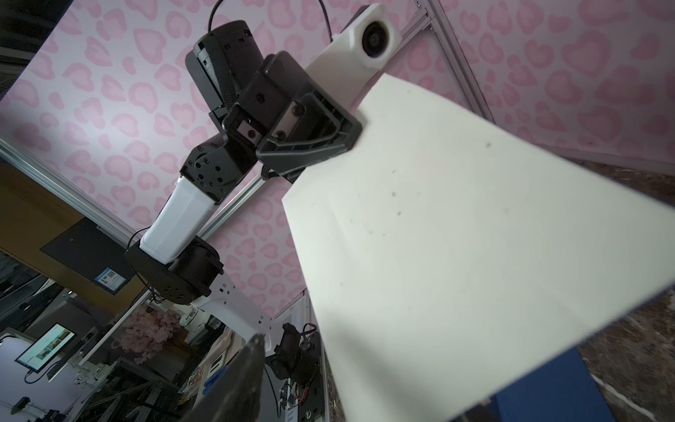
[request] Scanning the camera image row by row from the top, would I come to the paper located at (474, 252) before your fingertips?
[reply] yes
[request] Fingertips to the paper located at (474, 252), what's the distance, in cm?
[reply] 6.5 centimetres
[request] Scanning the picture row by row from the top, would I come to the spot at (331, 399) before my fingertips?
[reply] no
